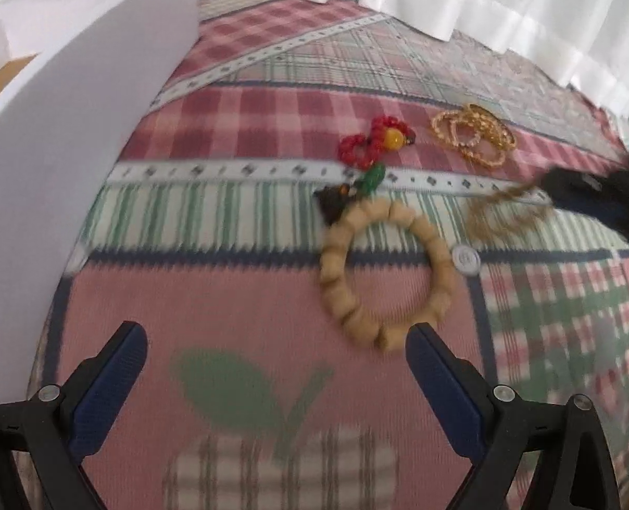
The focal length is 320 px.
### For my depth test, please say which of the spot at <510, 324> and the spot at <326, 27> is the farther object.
The spot at <326, 27>.

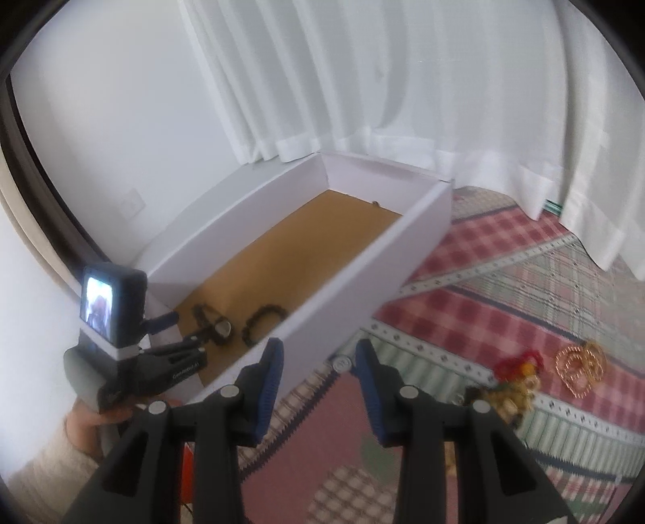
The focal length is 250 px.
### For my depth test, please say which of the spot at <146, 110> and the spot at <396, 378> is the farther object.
The spot at <146, 110>.

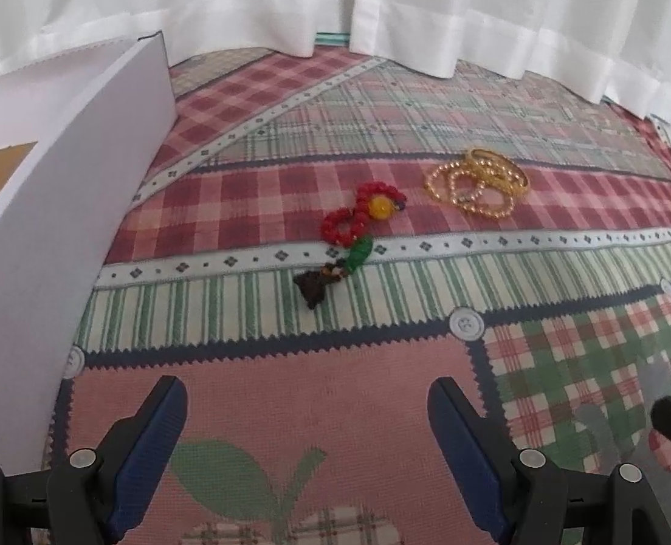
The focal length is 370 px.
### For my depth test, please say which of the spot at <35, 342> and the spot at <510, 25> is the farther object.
The spot at <510, 25>.

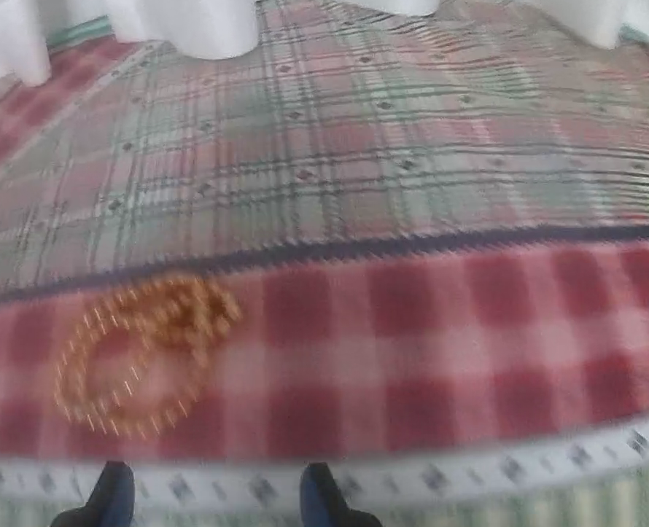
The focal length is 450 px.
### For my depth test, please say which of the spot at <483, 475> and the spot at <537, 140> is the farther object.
The spot at <537, 140>.

